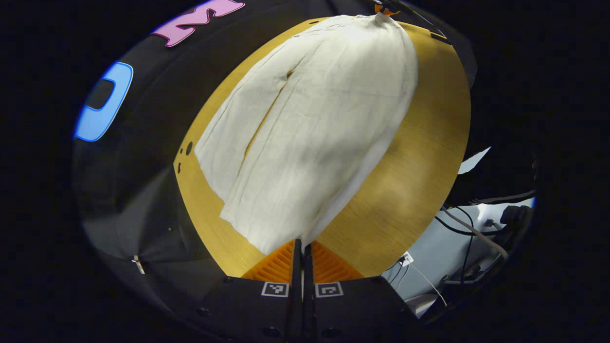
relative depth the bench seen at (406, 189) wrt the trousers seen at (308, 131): -7.5 cm
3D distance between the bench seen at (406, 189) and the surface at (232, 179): 29.1 cm
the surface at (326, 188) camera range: 19.2 cm
